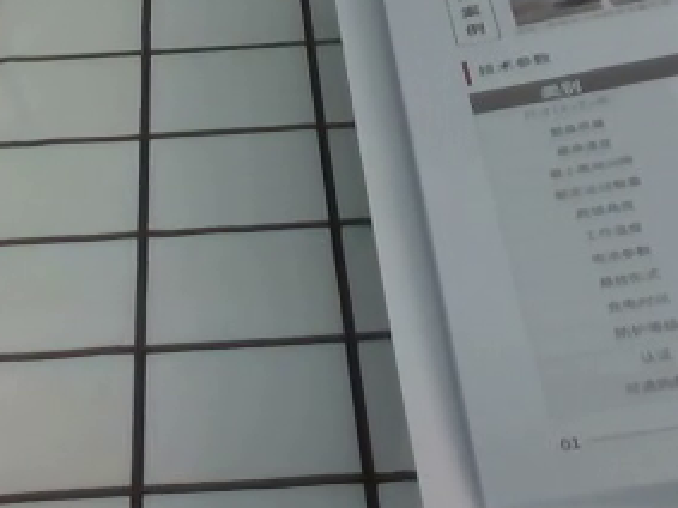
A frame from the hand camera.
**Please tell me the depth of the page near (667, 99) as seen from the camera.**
352 mm.

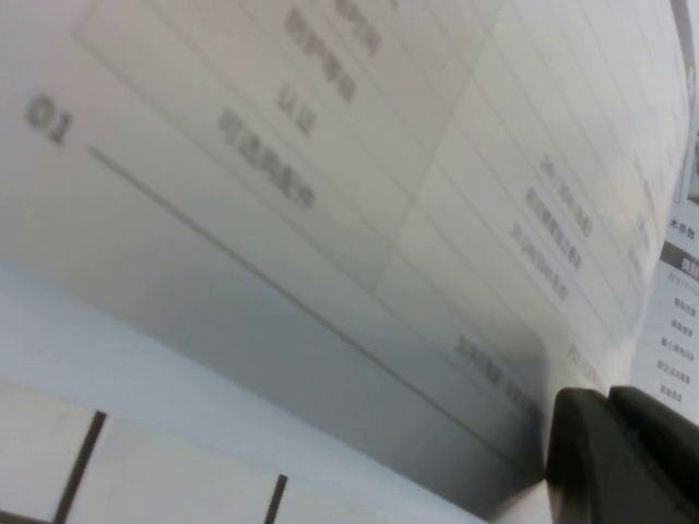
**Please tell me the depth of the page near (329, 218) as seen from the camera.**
98 mm.

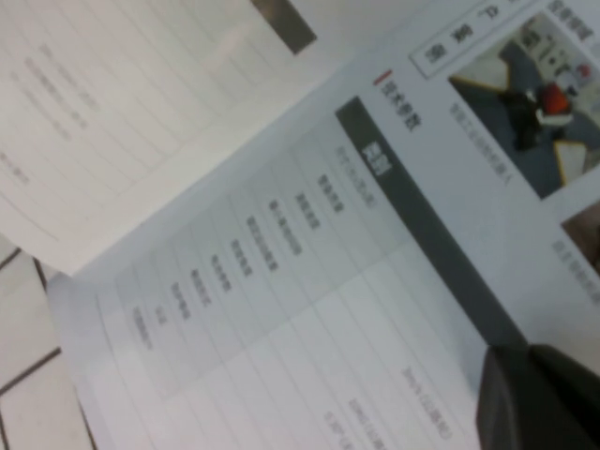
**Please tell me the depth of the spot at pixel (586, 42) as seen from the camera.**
140 mm.

